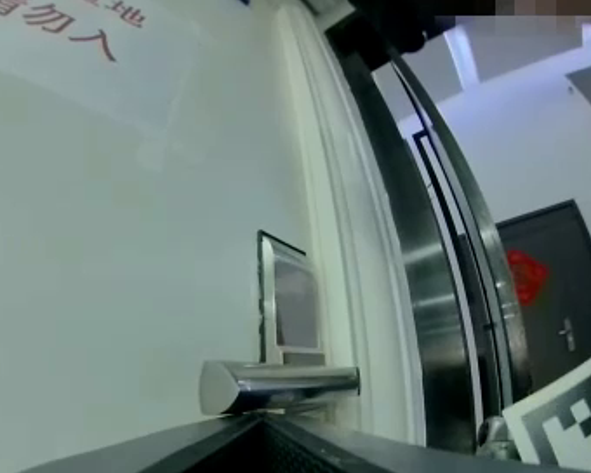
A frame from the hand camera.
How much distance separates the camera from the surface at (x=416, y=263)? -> Its depth is about 550 mm.
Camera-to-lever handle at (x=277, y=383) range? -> That's 99 mm.
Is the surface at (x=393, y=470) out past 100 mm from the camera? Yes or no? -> no
